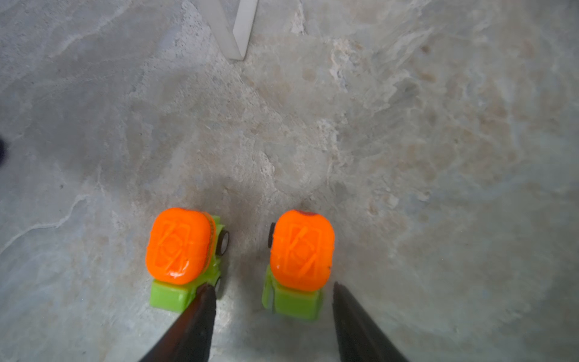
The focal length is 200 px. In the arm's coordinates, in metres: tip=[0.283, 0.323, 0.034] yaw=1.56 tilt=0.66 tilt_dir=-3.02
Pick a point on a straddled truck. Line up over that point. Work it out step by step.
Straddled truck: pixel (299, 256)
Where the gripper would land: (271, 296)
Error right in the picture ≈ 0.013 m
Error up in the picture ≈ 0.020 m
Picture right, in the arm's axes = (cos(yaw), sin(yaw)) = (cos(1.56), sin(1.56)) = (0.011, 1.000)
Picture up, in the arm's axes = (-sin(yaw), cos(yaw)) = (-1.000, 0.011)
Move = error right × picture right + error up × picture up = 0.013 × (0.011, 1.000) + 0.020 × (-1.000, 0.011) = (-0.020, 0.013) m
Goal = tip + move = (0.283, 0.323) + (-0.020, 0.013) = (0.263, 0.336) m
Length of the move = √((-0.020)² + 0.013²) = 0.024 m
Lined up before moving (within 0.02 m)? 0.024 ≥ 0.02, so no
